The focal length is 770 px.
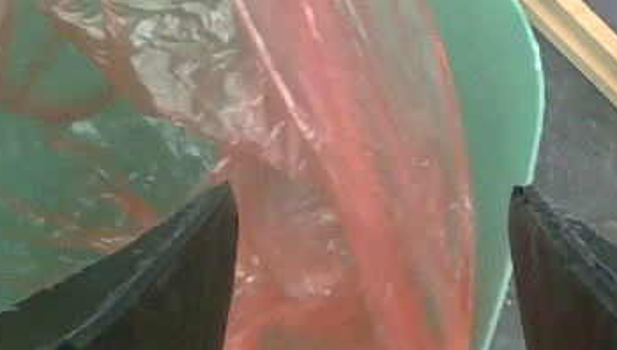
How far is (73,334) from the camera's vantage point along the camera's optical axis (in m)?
0.081

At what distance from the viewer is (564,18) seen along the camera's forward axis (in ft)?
1.399

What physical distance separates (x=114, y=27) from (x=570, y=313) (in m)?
0.150

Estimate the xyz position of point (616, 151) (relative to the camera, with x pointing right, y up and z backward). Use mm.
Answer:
(187, 14, -448)

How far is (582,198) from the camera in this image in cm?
44.4

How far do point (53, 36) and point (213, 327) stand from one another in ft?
0.409

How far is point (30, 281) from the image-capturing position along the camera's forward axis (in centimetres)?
24.6

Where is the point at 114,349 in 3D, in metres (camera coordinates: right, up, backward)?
(-0.020, -0.018, -0.083)

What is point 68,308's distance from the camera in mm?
90

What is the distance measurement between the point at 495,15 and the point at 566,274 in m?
0.115

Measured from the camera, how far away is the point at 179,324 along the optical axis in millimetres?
107

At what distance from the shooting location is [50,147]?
23.7 cm

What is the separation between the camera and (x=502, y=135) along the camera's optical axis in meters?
0.197

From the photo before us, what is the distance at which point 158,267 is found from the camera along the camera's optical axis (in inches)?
4.02

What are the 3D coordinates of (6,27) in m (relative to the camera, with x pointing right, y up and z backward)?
(-0.084, 0.042, -0.220)
